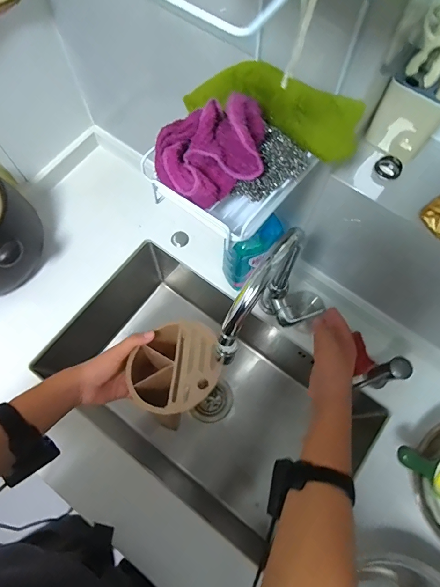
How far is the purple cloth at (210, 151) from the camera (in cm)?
38.5
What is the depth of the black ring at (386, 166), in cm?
51.7
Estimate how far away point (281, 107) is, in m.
0.397
